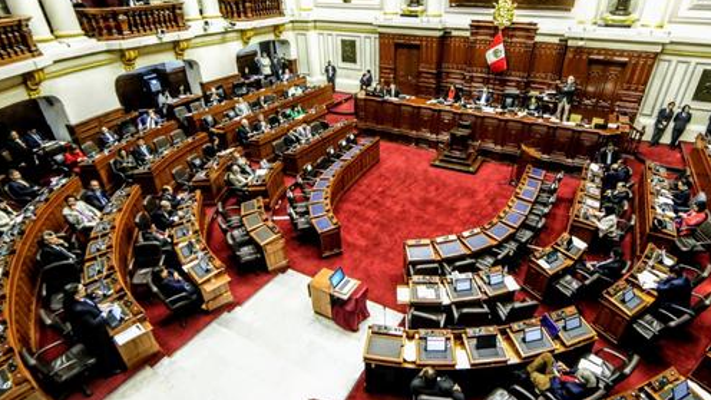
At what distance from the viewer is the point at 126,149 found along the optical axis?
11786mm

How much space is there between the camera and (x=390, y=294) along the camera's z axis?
8.06 metres

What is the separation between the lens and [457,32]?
16146mm

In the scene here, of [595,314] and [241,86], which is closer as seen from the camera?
[595,314]

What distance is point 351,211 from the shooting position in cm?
1094

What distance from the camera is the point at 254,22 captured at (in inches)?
682

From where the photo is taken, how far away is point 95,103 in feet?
42.1

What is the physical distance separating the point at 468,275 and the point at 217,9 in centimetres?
1447

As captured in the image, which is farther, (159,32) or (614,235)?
(159,32)

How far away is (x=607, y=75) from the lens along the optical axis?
44.8 ft

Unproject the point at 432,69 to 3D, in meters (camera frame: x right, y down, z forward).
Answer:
(3.35, -5.62, 16.83)

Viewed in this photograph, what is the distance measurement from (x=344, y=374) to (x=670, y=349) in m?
5.52

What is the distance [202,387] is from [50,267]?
3883mm

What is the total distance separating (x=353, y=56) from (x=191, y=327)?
1560 centimetres

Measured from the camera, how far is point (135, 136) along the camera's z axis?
12.3 meters

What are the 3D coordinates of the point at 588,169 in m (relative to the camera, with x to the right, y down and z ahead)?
(6.54, -0.85, 10.75)

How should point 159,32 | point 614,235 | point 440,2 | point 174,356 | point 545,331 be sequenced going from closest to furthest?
point 545,331
point 174,356
point 614,235
point 159,32
point 440,2

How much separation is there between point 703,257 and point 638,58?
25.5 feet

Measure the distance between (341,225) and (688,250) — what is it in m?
7.57

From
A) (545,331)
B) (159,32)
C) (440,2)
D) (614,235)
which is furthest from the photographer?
(440,2)

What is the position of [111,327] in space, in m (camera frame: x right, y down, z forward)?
(-3.70, 1.94, 6.33)

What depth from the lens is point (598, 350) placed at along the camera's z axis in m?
6.45
